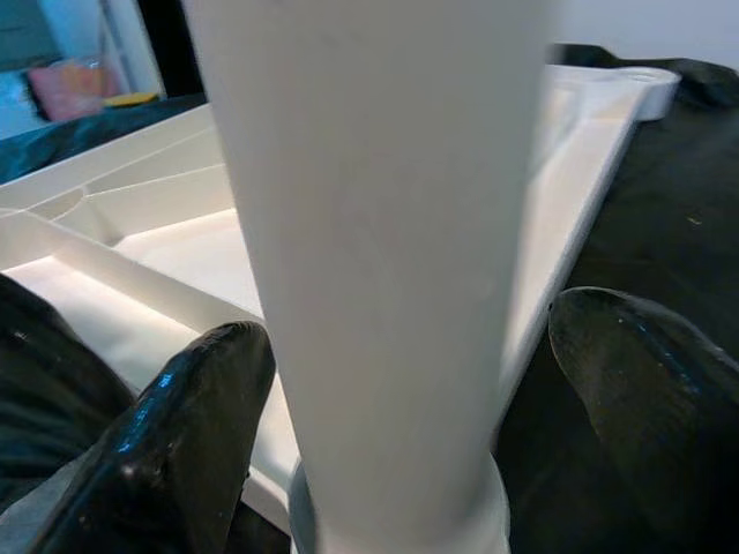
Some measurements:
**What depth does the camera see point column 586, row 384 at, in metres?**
Roughly 0.090m.

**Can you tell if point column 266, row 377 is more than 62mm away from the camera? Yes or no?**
Yes

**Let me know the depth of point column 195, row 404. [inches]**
Approximately 2.7in.

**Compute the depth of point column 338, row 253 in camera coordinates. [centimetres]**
Roughly 6.3cm.

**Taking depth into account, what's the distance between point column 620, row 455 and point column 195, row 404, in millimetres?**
70mm

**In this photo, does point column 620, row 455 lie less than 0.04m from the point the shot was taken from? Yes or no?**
No

